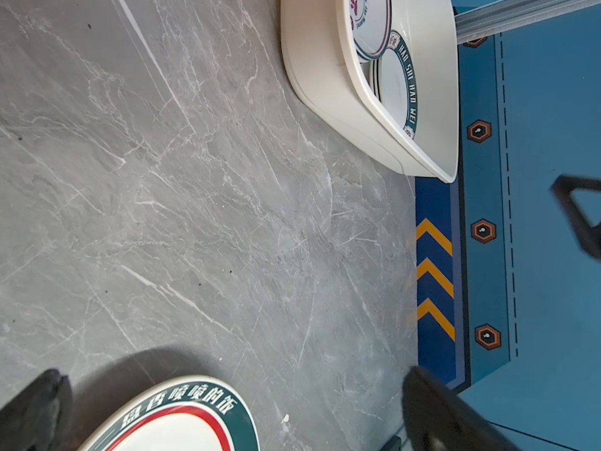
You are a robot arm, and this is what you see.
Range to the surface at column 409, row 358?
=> 73 centimeters
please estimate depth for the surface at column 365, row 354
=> 55 centimeters
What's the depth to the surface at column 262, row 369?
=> 35 centimeters
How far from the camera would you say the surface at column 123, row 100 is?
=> 21 centimeters
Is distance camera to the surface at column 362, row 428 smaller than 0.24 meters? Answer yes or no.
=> No
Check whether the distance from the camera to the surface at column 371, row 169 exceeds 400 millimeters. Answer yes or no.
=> Yes
